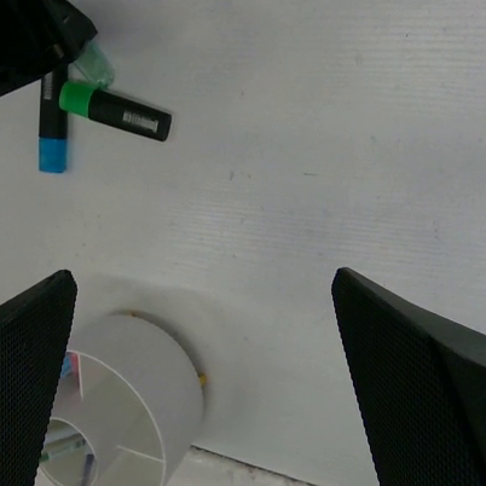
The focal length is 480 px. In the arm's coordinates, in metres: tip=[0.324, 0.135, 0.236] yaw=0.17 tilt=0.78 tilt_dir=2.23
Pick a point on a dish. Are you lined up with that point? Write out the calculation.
Dish: pixel (137, 389)
Where the gripper would land, going straight down: (336, 174)
Gap right in the picture ≈ -0.120 m
Gap up in the picture ≈ -0.155 m
Picture right, in the arm's axes = (cos(yaw), sin(yaw)) = (cos(0.17), sin(0.17)) = (0.986, 0.169)
Picture up, in the arm's axes = (-sin(yaw), cos(yaw)) = (-0.169, 0.986)
Move = gap right × picture right + gap up × picture up = -0.120 × (0.986, 0.169) + (-0.155) × (-0.169, 0.986) = (-0.092, -0.173) m
Target = tip + move = (0.324, 0.135) + (-0.092, -0.173) = (0.232, -0.038) m
Distance to move = √((-0.092)² + (-0.173)²) = 0.196 m
Lined up (within 0.02 m)? 0.196 ≥ 0.02, so no
